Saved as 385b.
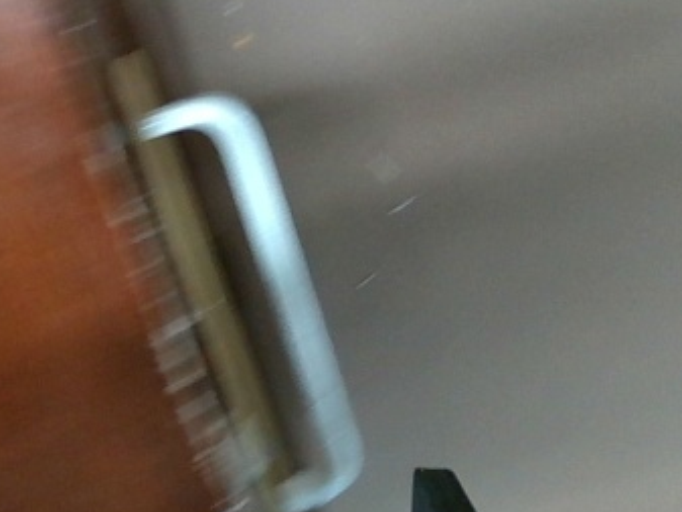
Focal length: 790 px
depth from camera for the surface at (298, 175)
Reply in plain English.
Relative to the camera, the surface at (298, 175) sits at a depth of 42.7 cm.
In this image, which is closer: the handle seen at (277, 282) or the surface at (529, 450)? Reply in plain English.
In this photo, of the handle seen at (277, 282) and the surface at (529, 450), the one closer to the camera is the handle seen at (277, 282).
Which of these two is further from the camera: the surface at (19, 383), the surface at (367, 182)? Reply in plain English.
Depth comparison of the surface at (19, 383) and the surface at (367, 182): the farther is the surface at (367, 182).
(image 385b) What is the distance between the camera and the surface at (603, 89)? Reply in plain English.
The surface at (603, 89) sits 43.0 cm from the camera.
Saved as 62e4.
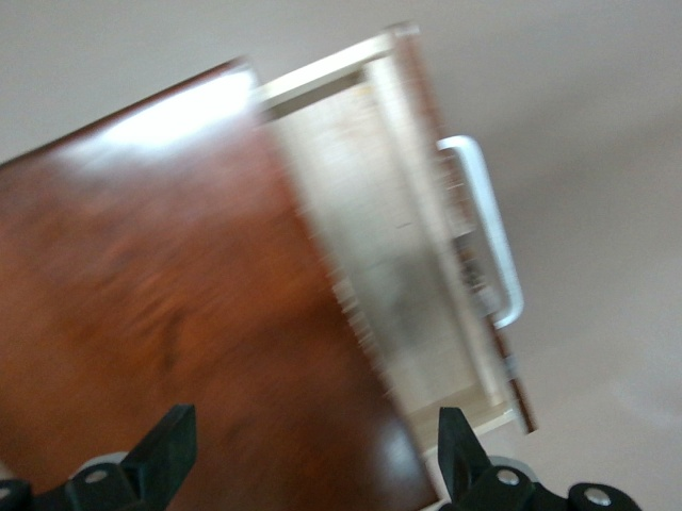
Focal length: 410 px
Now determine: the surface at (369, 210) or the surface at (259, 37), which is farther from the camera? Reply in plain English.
Of the surface at (369, 210) and the surface at (259, 37), the camera is farther from the surface at (259, 37).
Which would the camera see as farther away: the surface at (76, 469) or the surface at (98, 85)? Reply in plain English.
Of the surface at (76, 469) and the surface at (98, 85), the more distant from the viewpoint is the surface at (98, 85).
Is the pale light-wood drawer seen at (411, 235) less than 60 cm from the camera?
yep
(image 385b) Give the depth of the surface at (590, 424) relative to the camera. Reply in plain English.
Relative to the camera, the surface at (590, 424) sits at a depth of 50.8 cm.
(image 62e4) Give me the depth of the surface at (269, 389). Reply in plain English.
Seen from the camera, the surface at (269, 389) lies at a depth of 27.9 cm.
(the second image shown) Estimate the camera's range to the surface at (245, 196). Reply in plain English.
The surface at (245, 196) sits 24.3 cm from the camera.
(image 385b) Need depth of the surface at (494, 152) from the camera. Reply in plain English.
The picture puts the surface at (494, 152) at a depth of 43.5 cm.
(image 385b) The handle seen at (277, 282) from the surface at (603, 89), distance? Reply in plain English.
The 3D distance between the handle seen at (277, 282) and the surface at (603, 89) comes to 24.0 cm.
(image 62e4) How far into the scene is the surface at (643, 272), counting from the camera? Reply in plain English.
The camera sees the surface at (643, 272) at a depth of 52.8 cm.
